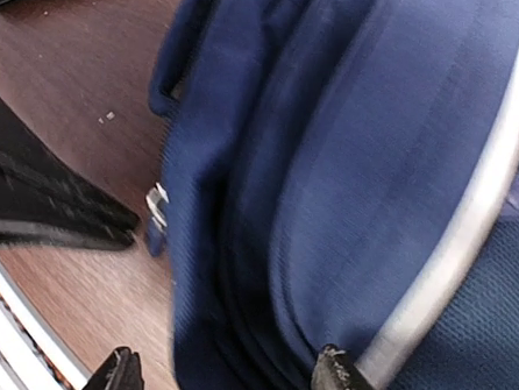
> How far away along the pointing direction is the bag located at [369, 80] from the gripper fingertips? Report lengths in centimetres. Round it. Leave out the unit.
6
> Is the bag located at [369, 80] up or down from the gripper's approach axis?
up
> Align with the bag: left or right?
right
